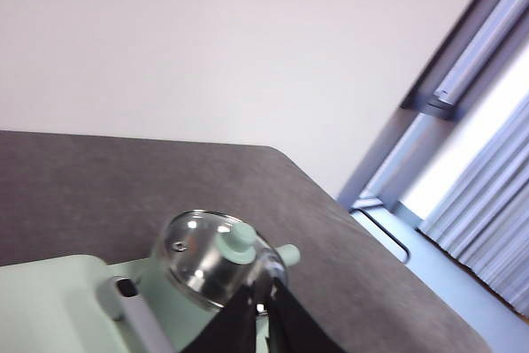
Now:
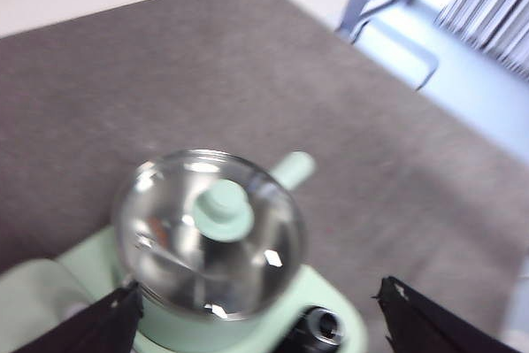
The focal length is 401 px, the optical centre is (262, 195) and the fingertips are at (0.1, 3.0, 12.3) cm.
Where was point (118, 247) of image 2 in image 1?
[160, 247]
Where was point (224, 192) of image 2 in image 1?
[243, 230]
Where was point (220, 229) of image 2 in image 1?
[234, 254]
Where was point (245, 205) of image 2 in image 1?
[254, 245]
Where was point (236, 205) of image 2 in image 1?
[249, 241]
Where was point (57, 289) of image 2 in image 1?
[97, 275]
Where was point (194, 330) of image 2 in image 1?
[195, 315]
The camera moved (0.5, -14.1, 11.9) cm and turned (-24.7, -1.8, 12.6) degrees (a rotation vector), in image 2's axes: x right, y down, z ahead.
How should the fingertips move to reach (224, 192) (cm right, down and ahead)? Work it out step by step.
Same point in image 1: (243, 230)
Lens distortion: small
With the camera's turn undone = (243, 230) rotated by (24.7, 1.8, -12.6) degrees = (244, 55)
Shift in y = 55 - 192 = -137 px
Pixels from centre = 55 - 195 = -140 px
Depth = (focal length * move down - pixels from centre * move ahead) / shift = (401 * (-14.1) - (-140) * 11.9) / (-137) = (-5654.1 - (-1666)) / (-137) = -3988.1 / (-137) = 29.1 cm
Right of the camera = (x - centre x) * depth / focal length = (224 - 262) * 29.1 / 401 = -2.8 cm
Down from the camera = (y - centre y) * depth / focal length = (192 - 195) * 29.1 / 401 = -0.2 cm
Offset = (right, down, depth) - fingertips = (-2.8, -0.2, 29.1) - (0.1, 3.0, 12.3) = (-2.9, -3.2, 16.8) cm
Is that point where the fingertips would close? no
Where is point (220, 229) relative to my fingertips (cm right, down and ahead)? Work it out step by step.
Same point in image 1: (234, 254)
Lens distortion: small
With the camera's turn undone = (234, 254) rotated by (24.7, 1.8, -12.6) degrees = (240, 83)
Shift in y = 83 - 229 = -146 px
Pixels from centre = 83 - 195 = -112 px
Depth = (focal length * move down - pixels from centre * move ahead) / shift = (401 * (-14.1) - (-112) * 11.9) / (-146) = (-5654.1 - (-1332.8)) / (-146) = -4321.3 / (-146) = 29.6 cm
Right of the camera = (x - centre x) * depth / focal length = (220 - 262) * 29.6 / 401 = -3.1 cm
Down from the camera = (y - centre y) * depth / focal length = (229 - 195) * 29.6 / 401 = 2.5 cm
Offset = (right, down, depth) - fingertips = (-3.1, 2.5, 29.6) - (0.1, 3.0, 12.3) = (-3.2, -0.5, 17.3) cm
Is that point where the fingertips would close? no
